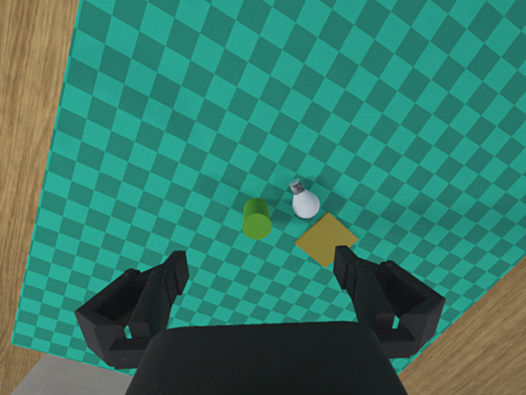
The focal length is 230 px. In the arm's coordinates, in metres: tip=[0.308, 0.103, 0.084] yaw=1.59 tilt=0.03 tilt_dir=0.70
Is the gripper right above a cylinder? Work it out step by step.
Cylinder: pixel (256, 219)
Going straight down, the gripper lands at: (259, 220)
Gap right in the image ≈ -0.002 m
Gap up in the image ≈ 0.002 m
Image right, in the arm's axes = (cos(yaw), sin(yaw)) = (cos(1.59), sin(1.59)) = (-0.019, 1.000)
Image up, in the arm's axes = (-sin(yaw), cos(yaw)) = (-1.000, -0.019)
Move = gap right × image right + gap up × image up = -0.002 × (-0.019, 1.000) + 0.002 × (-1.000, -0.019) = (-0.002, -0.002) m
Goal = tip + move = (0.308, 0.103) + (-0.002, -0.002) = (0.306, 0.101) m
Distance to move = √((-0.002)² + (-0.002)²) = 0.003 m
Lined up (within 0.02 m)? 0.003 < 0.02, so yes
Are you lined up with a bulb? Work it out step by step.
Bulb: pixel (303, 200)
Going straight down, the gripper lands at: (259, 220)
Gap right in the image ≈ 0.043 m
Gap up in the image ≈ 0.012 m
Image right, in the arm's axes = (cos(yaw), sin(yaw)) = (cos(1.59), sin(1.59)) = (-0.019, 1.000)
Image up, in the arm's axes = (-sin(yaw), cos(yaw)) = (-1.000, -0.019)
Move = gap right × image right + gap up × image up = 0.043 × (-0.019, 1.000) + 0.012 × (-1.000, -0.019) = (-0.013, 0.043) m
Goal = tip + move = (0.308, 0.103) + (-0.013, 0.043) = (0.295, 0.146) m
Distance to move = √((-0.013)² + 0.043²) = 0.045 m
Lined up (within 0.02 m)? 0.045 ≥ 0.02, so no
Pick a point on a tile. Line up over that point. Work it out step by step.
Tile: pixel (325, 239)
Going straight down, the gripper lands at: (259, 220)
Gap right in the image ≈ 0.074 m
Gap up in the image ≈ -0.043 m
Image right, in the arm's axes = (cos(yaw), sin(yaw)) = (cos(1.59), sin(1.59)) = (-0.019, 1.000)
Image up, in the arm's axes = (-sin(yaw), cos(yaw)) = (-1.000, -0.019)
Move = gap right × image right + gap up × image up = 0.074 × (-0.019, 1.000) + (-0.043) × (-1.000, -0.019) = (0.042, 0.075) m
Goal = tip + move = (0.308, 0.103) + (0.042, 0.075) = (0.350, 0.178) m
Distance to move = √(0.042² + 0.075²) = 0.086 m
Lined up before the move (within 0.02 m)? 0.086 ≥ 0.02, so no
